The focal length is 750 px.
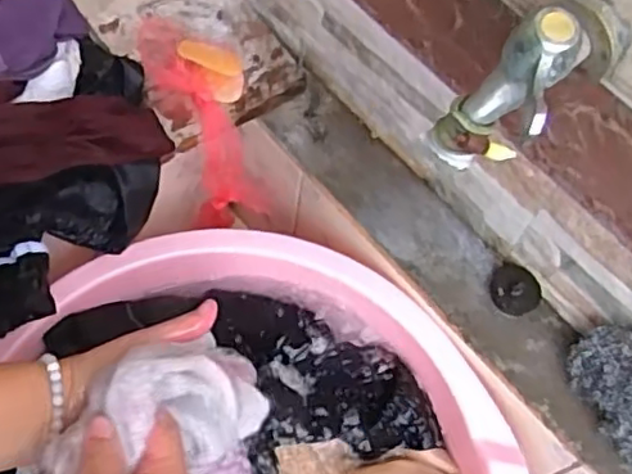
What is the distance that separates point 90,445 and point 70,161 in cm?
21.1

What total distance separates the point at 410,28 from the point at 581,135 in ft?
0.453

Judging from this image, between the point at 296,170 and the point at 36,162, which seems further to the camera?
the point at 296,170

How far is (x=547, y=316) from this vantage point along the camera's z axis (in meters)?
0.579

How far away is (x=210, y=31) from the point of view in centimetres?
64.7

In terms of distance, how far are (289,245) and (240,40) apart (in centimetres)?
19.2

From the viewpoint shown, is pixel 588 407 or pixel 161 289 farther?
pixel 161 289

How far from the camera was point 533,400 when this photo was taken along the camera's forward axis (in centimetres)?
54.5

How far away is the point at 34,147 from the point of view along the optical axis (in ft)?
1.636

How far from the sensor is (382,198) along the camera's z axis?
60.8 centimetres

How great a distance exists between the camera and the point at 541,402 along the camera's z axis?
544mm

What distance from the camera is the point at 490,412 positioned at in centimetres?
55.7

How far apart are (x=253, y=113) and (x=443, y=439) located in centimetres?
30.2

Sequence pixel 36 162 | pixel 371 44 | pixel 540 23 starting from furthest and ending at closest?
pixel 371 44 → pixel 36 162 → pixel 540 23

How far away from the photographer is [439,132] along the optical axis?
37.6cm

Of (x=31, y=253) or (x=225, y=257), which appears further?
(x=225, y=257)

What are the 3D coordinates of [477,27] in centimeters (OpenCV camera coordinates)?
(9.8, -12.8, 46.5)

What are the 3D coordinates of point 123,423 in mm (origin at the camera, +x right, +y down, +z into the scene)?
(-103, 100, 395)

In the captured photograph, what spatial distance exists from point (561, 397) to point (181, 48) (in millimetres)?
399

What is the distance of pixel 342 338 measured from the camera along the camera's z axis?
0.606 metres

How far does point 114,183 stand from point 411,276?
0.235m

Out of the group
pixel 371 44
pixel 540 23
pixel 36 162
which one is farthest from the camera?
pixel 371 44

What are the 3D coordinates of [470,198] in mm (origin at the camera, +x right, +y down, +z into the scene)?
(119, -30, 585)
